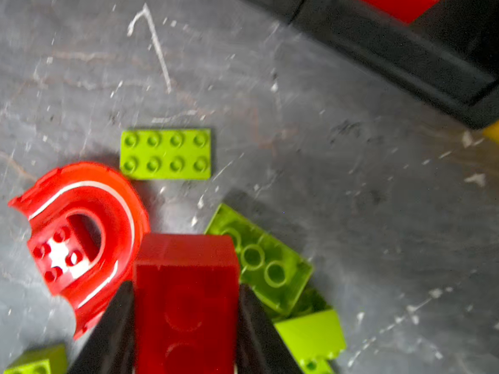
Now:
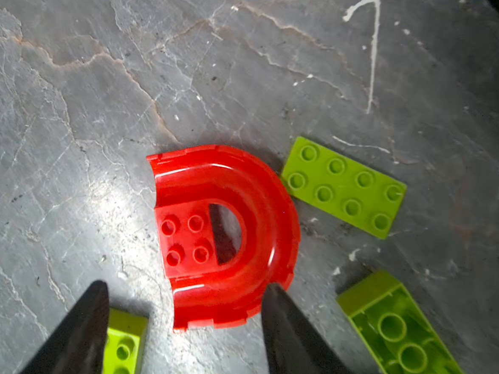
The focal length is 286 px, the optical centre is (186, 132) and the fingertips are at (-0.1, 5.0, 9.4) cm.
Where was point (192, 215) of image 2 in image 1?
[56, 232]
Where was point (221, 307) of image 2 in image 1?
[108, 296]
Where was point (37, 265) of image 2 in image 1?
out of view
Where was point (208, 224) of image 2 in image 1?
[70, 233]
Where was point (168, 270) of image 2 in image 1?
[51, 288]
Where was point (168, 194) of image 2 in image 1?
[35, 225]
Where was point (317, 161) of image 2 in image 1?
[138, 143]
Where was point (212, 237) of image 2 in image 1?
[78, 242]
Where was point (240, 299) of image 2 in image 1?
[118, 279]
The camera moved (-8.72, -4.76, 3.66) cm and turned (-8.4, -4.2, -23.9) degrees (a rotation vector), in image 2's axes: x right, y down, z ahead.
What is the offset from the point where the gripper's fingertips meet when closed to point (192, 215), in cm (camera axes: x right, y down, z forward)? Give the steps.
In image 1: (56, 232)
Lens distortion: small
With the camera's turn undone = (56, 232) rotated by (8.4, 4.2, 23.9) degrees = (64, 133)
Shift in x = 64 - 192 = -128 px
Pixels from centre = 64 - 186 = -122 px
Depth = (focal length * move right - pixels from centre * move ahead) / shift = (286 * (-8.72) - (-122) * 3.66) / (-128) = (-2493.92 - (-446.52)) / (-128) = -2047.4 / (-128) = 16.0 cm
Right of the camera ~ 0.3 cm
Down from the camera ~ 4.3 cm
From the fingertips = (right, down, depth) - fingertips = (0.3, 4.3, 16.0) - (-0.1, 5.0, 9.4) = (0.4, -0.7, 6.6) cm
Between the fingers? no
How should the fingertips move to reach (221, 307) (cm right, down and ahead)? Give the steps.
In image 1: (108, 296)
Lens distortion: small
With the camera's turn undone = (108, 296) rotated by (8.4, 4.2, 23.9) degrees = (87, 206)
Shift in x = 87 - 221 = -134 px
Pixels from centre = 87 - 186 = -99 px
Depth = (focal length * move right - pixels from centre * move ahead) / shift = (286 * (-8.72) - (-99) * 3.66) / (-134) = (-2493.92 - (-362.34)) / (-134) = -2131.58 / (-134) = 15.9 cm
Right of the camera ~ 2.0 cm
Down from the camera ~ 9.2 cm
From the fingertips = (right, down, depth) - fingertips = (2.0, 9.2, 15.9) - (-0.1, 5.0, 9.4) = (2.1, 4.2, 6.5) cm
Between the fingers? no
